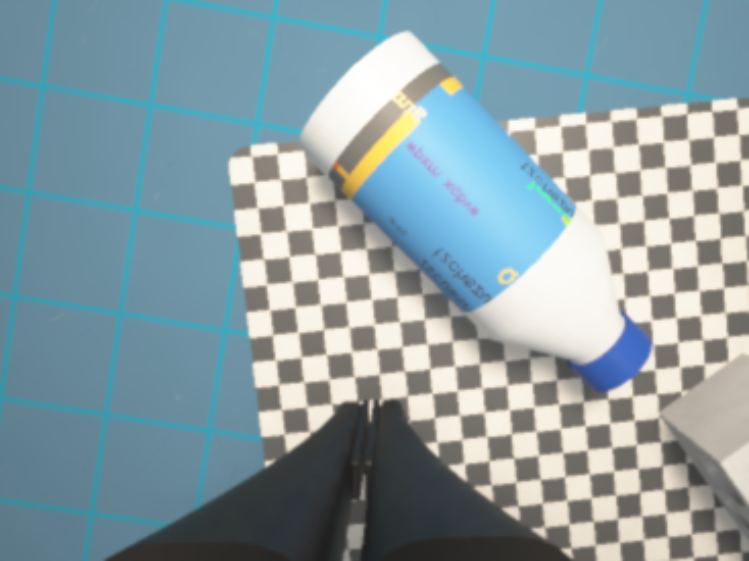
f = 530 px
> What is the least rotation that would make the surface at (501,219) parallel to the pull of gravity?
85°
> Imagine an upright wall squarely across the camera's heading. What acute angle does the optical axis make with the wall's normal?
82°
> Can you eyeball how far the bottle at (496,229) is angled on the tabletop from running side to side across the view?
45°
